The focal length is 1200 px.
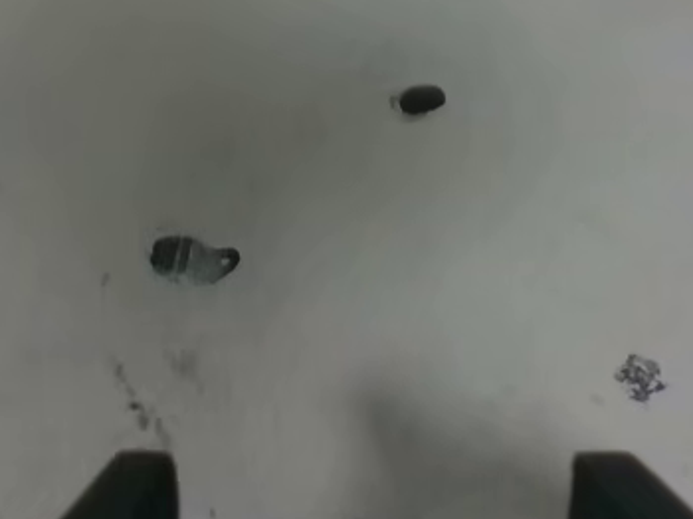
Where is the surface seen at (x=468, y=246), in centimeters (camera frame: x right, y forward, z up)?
(2.9, 28.2, 0.3)

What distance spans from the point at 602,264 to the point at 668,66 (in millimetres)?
51

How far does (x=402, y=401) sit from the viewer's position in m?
0.28

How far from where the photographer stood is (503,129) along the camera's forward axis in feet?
0.94

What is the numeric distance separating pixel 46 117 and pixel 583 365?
14.0 centimetres

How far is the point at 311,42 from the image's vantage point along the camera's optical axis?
289mm

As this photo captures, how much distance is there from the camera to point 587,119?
28.5cm

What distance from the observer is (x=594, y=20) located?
28.8 centimetres

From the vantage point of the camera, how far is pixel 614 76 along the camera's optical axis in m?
0.29

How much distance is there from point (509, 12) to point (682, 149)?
0.172 feet

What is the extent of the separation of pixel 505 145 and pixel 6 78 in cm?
12.1

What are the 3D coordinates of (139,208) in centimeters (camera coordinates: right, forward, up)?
(-4.9, 28.5, 1.2)

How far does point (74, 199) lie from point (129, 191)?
0.01 m

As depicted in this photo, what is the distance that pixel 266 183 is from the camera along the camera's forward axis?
0.28m

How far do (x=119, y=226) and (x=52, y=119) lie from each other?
3.1 cm

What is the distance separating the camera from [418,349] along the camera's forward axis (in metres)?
0.28

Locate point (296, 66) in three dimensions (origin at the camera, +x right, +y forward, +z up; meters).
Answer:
(-0.012, 0.289, 0.047)

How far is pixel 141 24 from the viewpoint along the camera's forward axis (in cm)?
29.1
